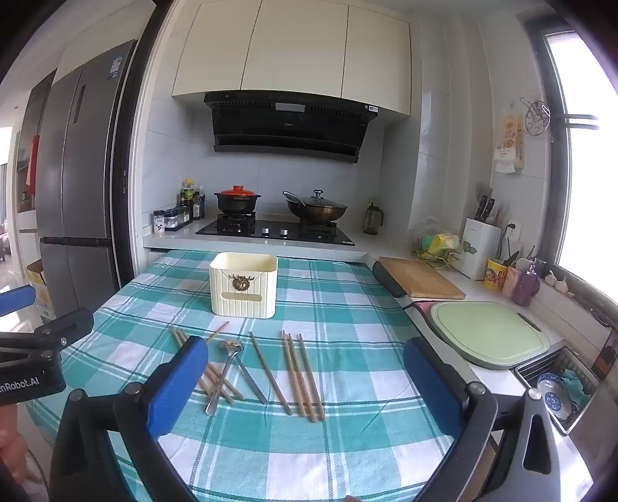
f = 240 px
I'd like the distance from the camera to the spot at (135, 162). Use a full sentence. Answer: In this image, the depth of the spot at (135, 162) is roughly 73.9 cm.
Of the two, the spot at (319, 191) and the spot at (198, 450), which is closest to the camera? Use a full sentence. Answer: Comparing the spot at (319, 191) and the spot at (198, 450), the smaller distance from the camera belongs to the spot at (198, 450).
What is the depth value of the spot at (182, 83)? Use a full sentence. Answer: The range from the camera to the spot at (182, 83) is 83.5 cm.
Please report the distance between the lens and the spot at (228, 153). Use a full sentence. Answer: The distance from the camera to the spot at (228, 153) is 134.1 cm.
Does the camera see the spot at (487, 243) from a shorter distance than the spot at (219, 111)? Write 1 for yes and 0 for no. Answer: 1
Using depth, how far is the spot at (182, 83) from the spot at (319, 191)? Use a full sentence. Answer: The 3D distance between the spot at (182, 83) and the spot at (319, 191) comes to 98.4 cm.
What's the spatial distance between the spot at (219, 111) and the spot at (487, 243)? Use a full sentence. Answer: Measured in 3D, the distance from the spot at (219, 111) to the spot at (487, 243) is 148.0 cm.
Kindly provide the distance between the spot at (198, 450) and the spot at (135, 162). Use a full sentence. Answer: Going straight from the spot at (198, 450) to the spot at (135, 162) covers 102.8 cm.
